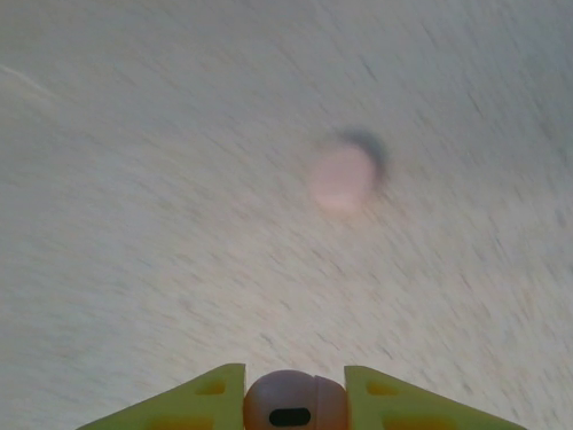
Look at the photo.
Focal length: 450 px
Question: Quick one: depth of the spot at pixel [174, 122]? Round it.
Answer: The depth is 38 cm.

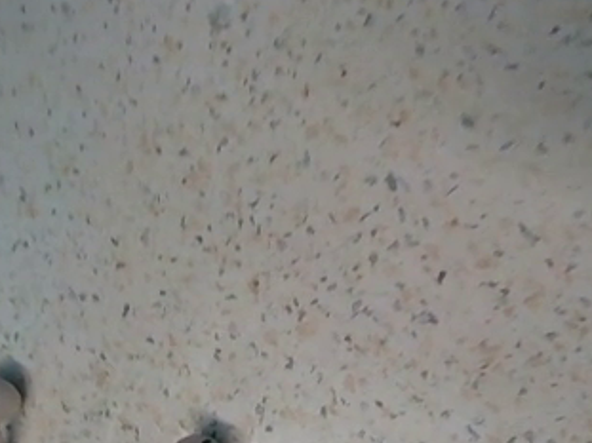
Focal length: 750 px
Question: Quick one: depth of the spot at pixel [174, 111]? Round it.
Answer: The depth is 24 cm.

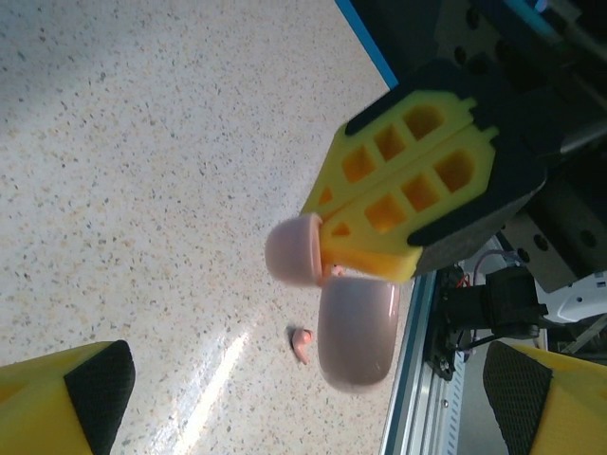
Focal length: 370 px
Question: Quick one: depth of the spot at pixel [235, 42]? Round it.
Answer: The depth is 37 cm.

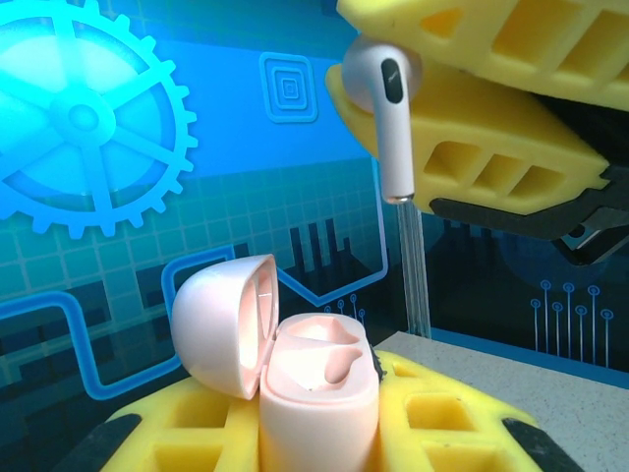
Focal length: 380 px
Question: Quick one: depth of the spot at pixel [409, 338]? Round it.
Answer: The depth is 84 cm.

